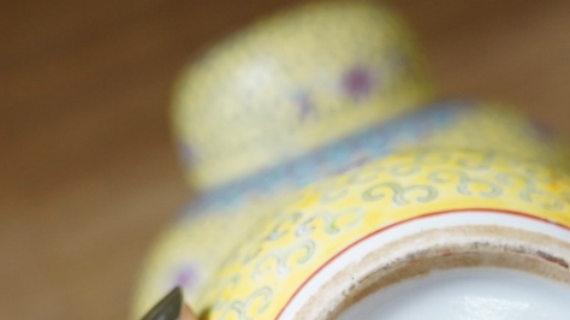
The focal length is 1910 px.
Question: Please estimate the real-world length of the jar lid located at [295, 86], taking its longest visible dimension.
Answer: ~57 mm

